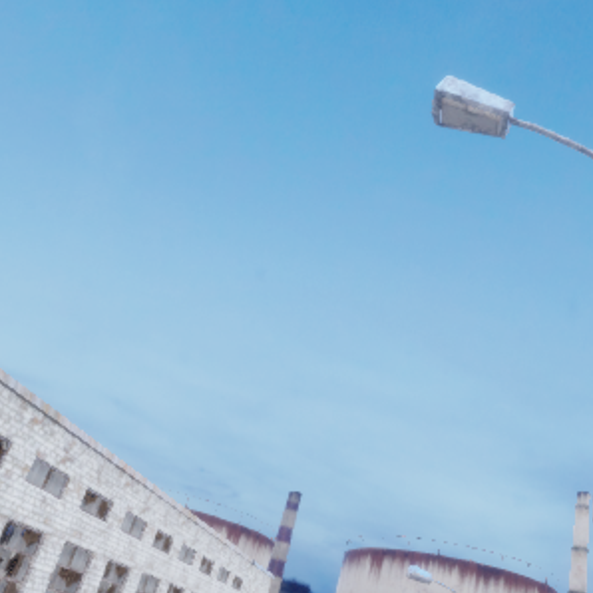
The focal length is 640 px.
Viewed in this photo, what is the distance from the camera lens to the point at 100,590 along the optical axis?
5742 cm

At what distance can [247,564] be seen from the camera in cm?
5552

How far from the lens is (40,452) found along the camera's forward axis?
2685 cm

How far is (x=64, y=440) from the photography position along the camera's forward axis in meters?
28.3

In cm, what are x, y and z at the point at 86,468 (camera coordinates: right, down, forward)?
(-944, 823, 3006)

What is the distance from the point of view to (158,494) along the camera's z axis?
3659cm

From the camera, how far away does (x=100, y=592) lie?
188 ft

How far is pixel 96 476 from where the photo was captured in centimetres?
3091

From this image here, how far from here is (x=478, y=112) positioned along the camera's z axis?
6871 mm

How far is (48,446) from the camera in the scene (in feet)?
89.6

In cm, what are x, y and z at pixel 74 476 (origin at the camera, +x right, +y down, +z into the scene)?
(-971, 835, 2924)
